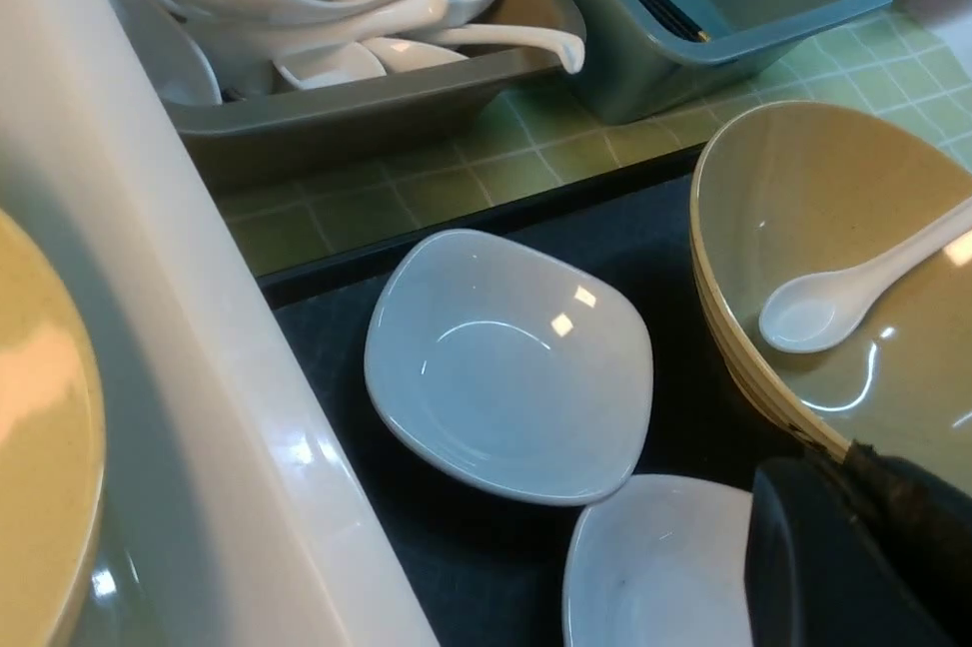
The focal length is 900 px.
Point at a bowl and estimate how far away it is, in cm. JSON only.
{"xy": [506, 363], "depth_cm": 42.1}
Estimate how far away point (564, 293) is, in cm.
43.1
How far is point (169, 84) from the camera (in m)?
0.395
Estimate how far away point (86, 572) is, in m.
0.222
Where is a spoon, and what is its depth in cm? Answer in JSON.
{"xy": [343, 64], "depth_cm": 43.1}
